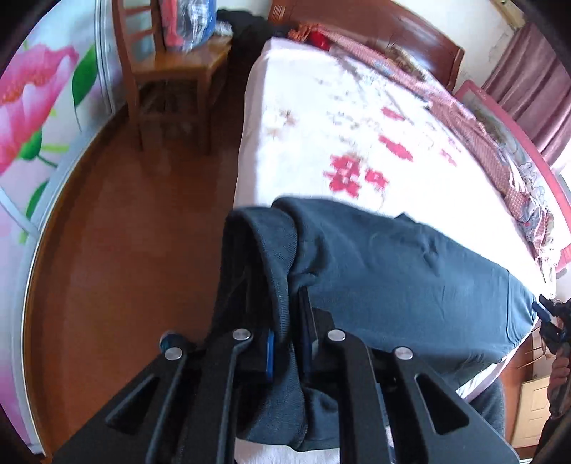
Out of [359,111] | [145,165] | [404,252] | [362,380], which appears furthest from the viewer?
[145,165]

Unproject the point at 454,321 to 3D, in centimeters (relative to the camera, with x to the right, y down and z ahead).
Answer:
(19.7, 9.5, 18.7)

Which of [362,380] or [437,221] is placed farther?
[437,221]

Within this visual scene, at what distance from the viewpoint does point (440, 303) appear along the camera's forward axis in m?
0.19

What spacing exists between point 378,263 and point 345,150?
0.735 feet

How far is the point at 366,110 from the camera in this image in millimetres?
475

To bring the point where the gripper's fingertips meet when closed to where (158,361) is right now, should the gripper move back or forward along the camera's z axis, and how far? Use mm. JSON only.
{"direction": "back", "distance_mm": 74}

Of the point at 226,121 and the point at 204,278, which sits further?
the point at 226,121

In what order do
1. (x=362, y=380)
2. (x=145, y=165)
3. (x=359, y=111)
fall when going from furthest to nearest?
(x=145, y=165)
(x=359, y=111)
(x=362, y=380)

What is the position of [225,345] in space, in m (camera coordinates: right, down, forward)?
(-0.021, 0.036, 0.067)

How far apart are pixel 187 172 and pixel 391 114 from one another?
31.52 inches

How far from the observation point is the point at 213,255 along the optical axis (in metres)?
0.70

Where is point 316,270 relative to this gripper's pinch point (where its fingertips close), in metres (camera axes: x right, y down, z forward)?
(0.022, -0.013, 0.026)

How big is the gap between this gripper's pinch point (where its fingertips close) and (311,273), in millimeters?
32

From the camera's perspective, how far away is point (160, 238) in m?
0.68

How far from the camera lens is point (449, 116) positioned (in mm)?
732

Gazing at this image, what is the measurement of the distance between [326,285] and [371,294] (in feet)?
0.14

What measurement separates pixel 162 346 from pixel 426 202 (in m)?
0.73

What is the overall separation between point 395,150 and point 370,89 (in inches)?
17.86

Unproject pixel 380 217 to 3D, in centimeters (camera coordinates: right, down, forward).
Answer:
(9.8, -2.3, 21.2)

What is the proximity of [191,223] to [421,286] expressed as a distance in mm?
730

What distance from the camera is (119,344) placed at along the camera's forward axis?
0.48 meters

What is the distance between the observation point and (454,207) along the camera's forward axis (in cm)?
35.4

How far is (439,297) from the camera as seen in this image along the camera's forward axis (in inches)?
7.42

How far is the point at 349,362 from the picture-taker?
58 millimetres

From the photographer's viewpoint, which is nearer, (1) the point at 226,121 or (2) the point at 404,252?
(2) the point at 404,252

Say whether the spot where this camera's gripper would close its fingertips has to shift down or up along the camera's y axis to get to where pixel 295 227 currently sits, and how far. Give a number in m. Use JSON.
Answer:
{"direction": "up", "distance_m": 0.044}
